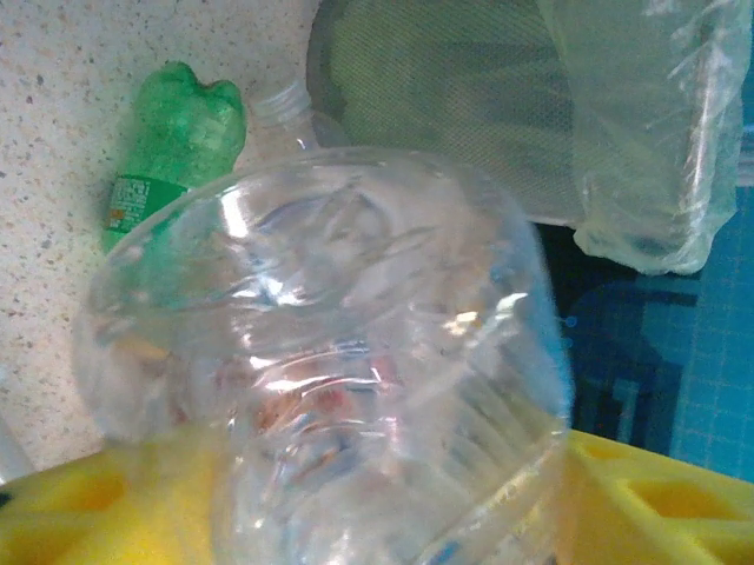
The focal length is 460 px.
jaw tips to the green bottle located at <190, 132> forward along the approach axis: 19 centimetres
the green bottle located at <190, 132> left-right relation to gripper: Left
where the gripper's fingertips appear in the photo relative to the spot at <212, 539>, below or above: Above
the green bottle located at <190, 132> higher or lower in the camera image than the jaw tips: Higher
